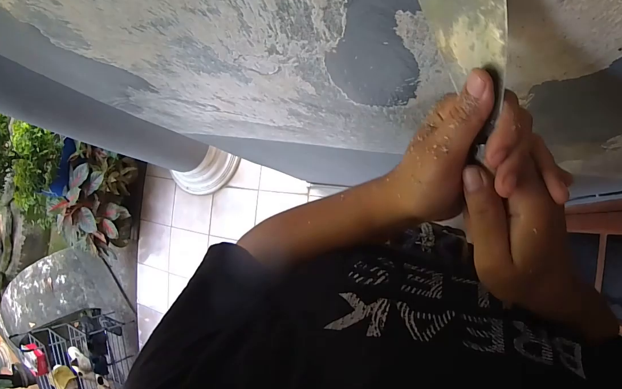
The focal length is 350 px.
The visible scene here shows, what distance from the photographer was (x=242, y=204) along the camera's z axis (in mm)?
2028

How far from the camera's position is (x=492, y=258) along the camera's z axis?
189mm

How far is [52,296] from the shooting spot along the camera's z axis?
1.92 m

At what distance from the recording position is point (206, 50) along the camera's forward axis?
30.5 centimetres

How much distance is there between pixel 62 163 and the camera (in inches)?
63.46

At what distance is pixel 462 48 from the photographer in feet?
0.54

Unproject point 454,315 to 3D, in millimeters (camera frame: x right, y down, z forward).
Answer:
(96, 87, 220)

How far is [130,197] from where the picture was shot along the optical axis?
202.2 centimetres

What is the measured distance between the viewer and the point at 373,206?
256mm

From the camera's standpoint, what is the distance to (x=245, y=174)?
1963mm
